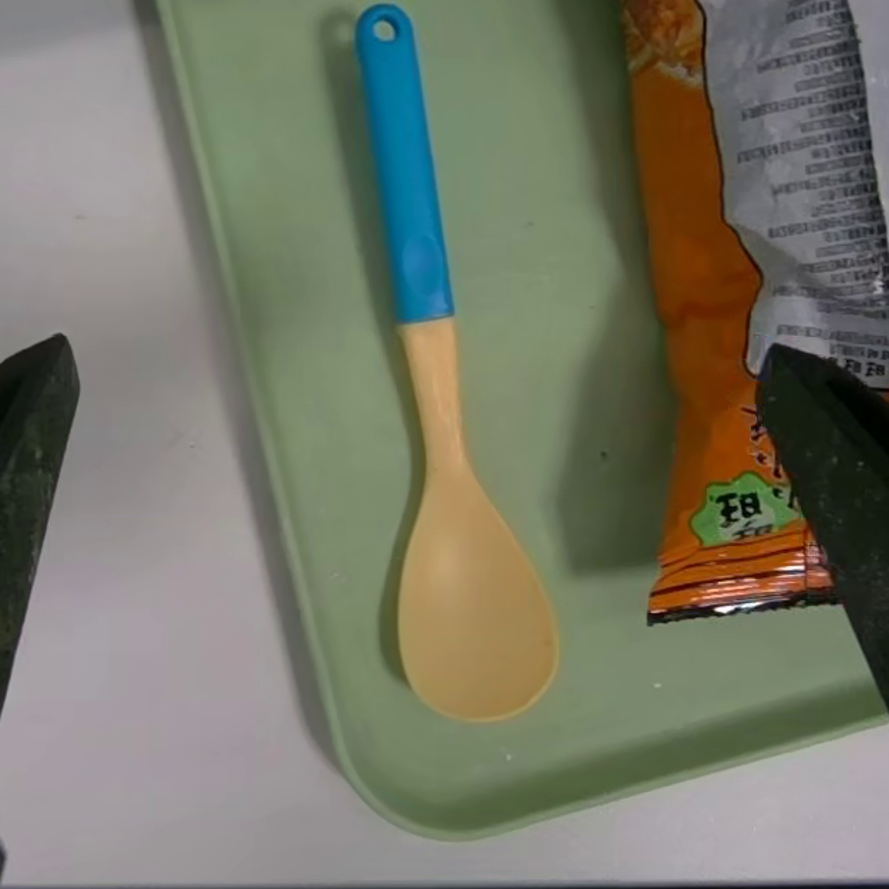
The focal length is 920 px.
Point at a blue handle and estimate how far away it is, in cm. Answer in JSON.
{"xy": [386, 32], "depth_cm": 22.7}
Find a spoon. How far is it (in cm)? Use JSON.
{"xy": [475, 610], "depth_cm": 23.9}
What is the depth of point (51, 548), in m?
0.240
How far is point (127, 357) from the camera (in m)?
0.241
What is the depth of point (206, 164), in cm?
23.6
